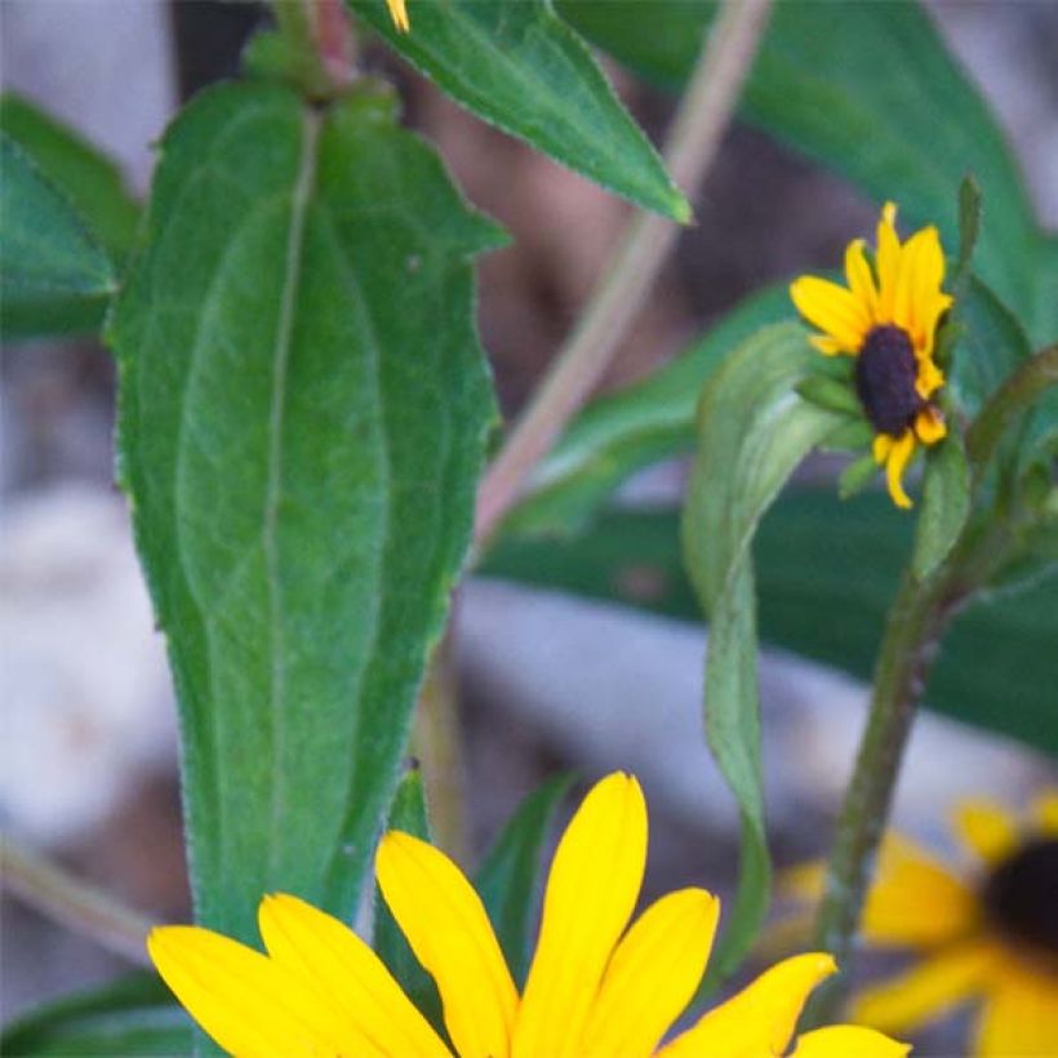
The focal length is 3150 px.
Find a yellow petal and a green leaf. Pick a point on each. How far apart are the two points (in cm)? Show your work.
Yellow petal: at (925, 988), depth ≈ 38.6 cm
Green leaf: at (297, 470), depth ≈ 27.4 cm
Difference across the image ≈ 9.2 cm
Depth difference = 38.6 - 27.4 = 11.2 cm
Straight-line distance = √(difference across the image² + depth difference²) = √(9.2² + 11.2²) = 14.5 cm
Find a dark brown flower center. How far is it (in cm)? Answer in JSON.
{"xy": [888, 379], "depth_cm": 24.6}
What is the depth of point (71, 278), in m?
0.27
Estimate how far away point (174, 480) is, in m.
0.27
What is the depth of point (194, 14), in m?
0.32
